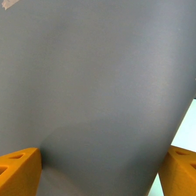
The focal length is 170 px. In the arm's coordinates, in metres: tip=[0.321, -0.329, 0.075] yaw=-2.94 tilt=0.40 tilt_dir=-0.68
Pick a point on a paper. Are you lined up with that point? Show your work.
Paper: pixel (89, 75)
Going straight down, the gripper lands at: (97, 153)
Error right in the image ≈ -0.003 m
Error up in the image ≈ 0.044 m
Image right, in the arm's axes = (cos(yaw), sin(yaw)) = (cos(-2.94), sin(-2.94)) = (-0.980, -0.200)
Image up, in the arm's axes = (-sin(yaw), cos(yaw)) = (0.200, -0.980)
Move = error right × image right + error up × image up = -0.003 × (-0.980, -0.200) + 0.044 × (0.200, -0.980) = (0.012, -0.043) m
New position = tip + move = (0.321, -0.329) + (0.012, -0.043) = (0.333, -0.372) m
Distance to move = √(0.012² + (-0.043)²) = 0.045 m
Lined up (within 0.02 m)? 0.045 ≥ 0.02, so no
